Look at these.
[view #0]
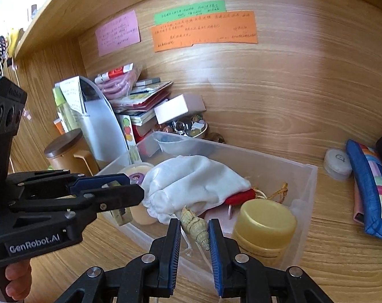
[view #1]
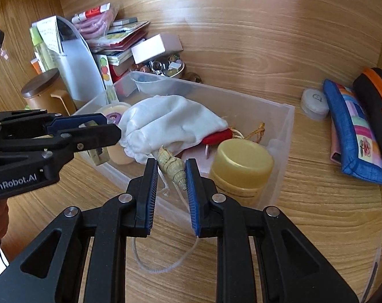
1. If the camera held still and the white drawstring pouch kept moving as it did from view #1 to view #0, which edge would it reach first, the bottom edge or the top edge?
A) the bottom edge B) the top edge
A
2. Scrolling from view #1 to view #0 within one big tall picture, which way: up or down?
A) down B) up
B
